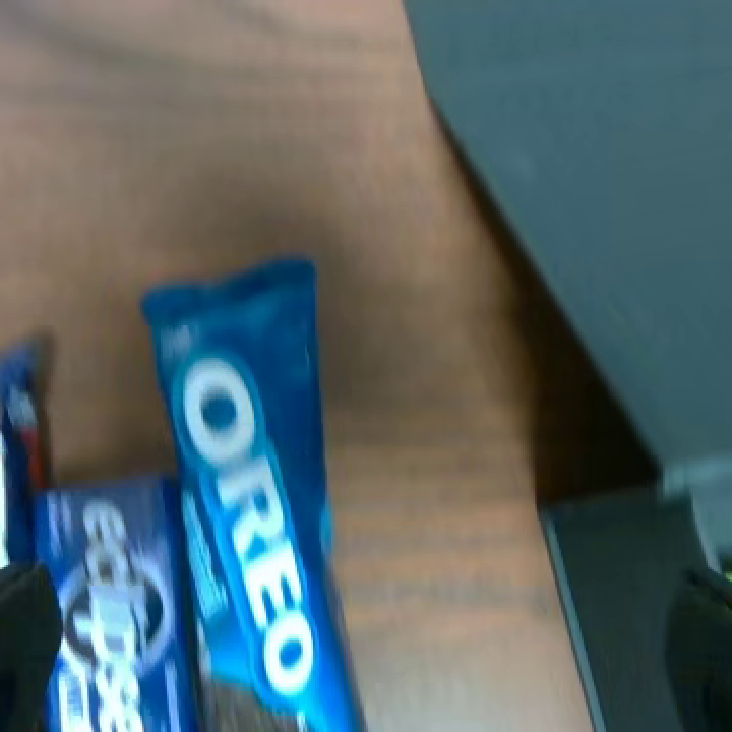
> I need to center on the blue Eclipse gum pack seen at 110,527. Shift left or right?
That's left.
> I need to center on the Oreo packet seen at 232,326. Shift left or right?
That's left.
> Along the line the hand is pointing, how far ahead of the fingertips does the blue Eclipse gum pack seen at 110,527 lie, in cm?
About 7.3 cm along the axis.
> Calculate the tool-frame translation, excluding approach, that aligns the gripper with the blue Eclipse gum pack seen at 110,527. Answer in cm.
Move the gripper 6.7 cm left and 4.8 cm down.
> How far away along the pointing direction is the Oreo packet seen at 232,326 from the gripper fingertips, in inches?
Roughly 4.0 in ahead of the tips.
